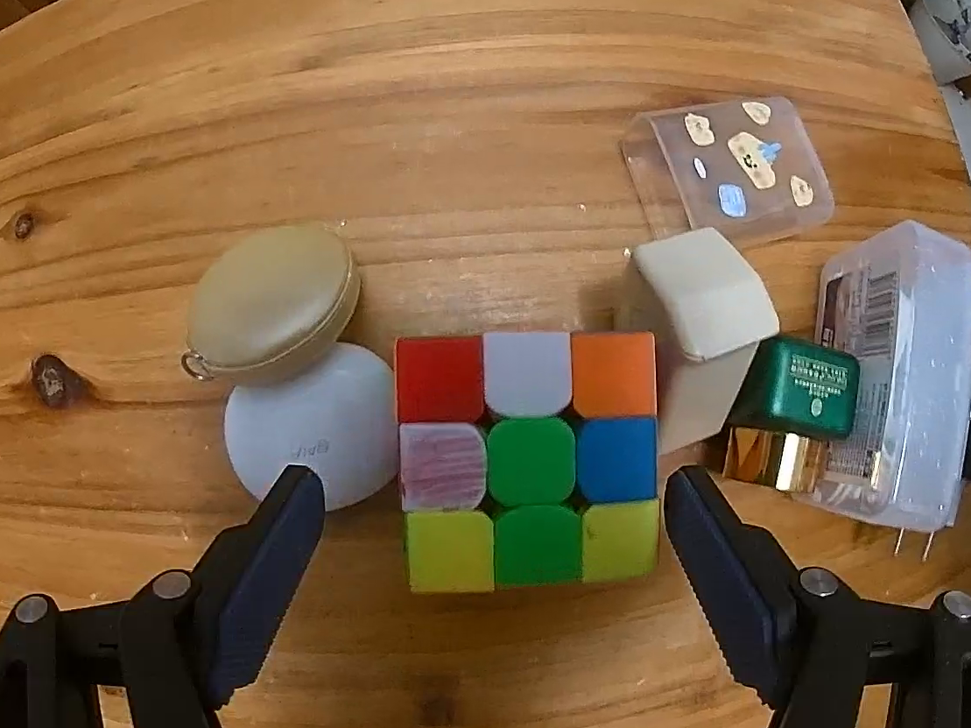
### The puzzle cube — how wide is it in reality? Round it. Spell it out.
Five centimetres

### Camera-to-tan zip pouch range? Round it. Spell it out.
Thirteen centimetres

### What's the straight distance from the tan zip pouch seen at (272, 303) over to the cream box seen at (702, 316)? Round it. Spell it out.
Ten centimetres

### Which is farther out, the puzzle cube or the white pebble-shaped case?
The white pebble-shaped case

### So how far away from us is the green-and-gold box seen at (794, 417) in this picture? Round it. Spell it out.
Thirteen centimetres

